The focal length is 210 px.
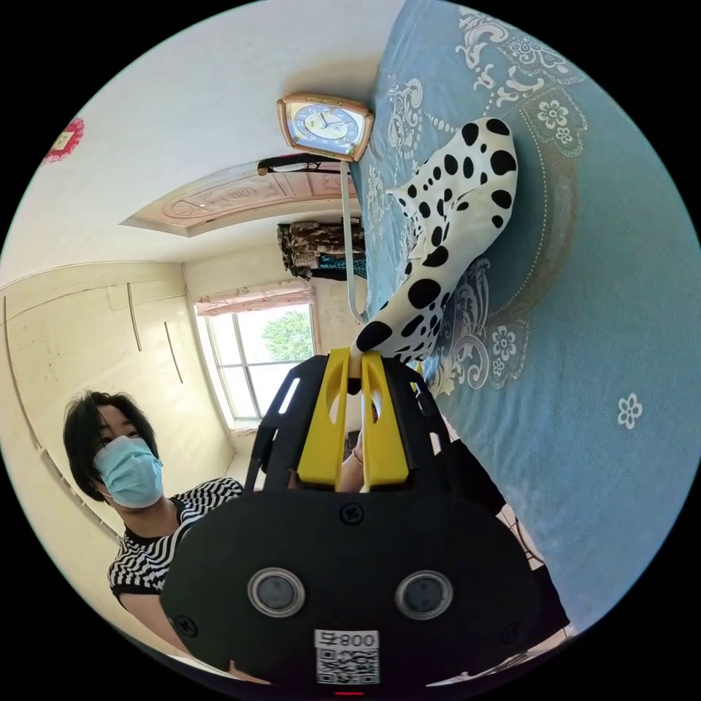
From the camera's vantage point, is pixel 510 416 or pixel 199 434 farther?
pixel 199 434

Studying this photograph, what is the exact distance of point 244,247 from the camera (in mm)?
2690

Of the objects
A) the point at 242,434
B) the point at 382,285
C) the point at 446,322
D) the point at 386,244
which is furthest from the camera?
the point at 242,434

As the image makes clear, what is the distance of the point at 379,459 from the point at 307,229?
7.817 ft

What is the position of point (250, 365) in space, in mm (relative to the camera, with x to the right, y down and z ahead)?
(-1896, 176, 3614)

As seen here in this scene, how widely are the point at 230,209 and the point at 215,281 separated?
1748 mm

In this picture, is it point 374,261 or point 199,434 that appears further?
point 199,434

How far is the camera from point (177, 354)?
2666 mm

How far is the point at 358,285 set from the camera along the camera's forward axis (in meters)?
2.961

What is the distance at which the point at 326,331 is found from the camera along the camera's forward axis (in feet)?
10.860

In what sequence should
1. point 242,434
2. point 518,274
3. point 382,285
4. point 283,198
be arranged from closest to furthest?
point 518,274 → point 382,285 → point 283,198 → point 242,434

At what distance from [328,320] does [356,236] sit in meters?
1.540

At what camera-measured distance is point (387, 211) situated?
20.88 inches

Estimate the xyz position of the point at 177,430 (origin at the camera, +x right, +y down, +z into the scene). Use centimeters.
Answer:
(-272.8, 116.9, 241.2)

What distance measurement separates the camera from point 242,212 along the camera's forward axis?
1.635m

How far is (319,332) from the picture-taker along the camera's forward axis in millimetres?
3310

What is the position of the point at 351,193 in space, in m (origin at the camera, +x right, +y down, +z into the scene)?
(0.013, -1.500, 1.552)

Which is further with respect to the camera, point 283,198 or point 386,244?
point 283,198

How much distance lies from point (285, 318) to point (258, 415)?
222.1cm

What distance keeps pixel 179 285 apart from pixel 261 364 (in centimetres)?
207.1

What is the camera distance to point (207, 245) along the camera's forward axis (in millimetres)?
2211

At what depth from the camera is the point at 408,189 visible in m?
0.260

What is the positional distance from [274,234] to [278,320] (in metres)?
1.416
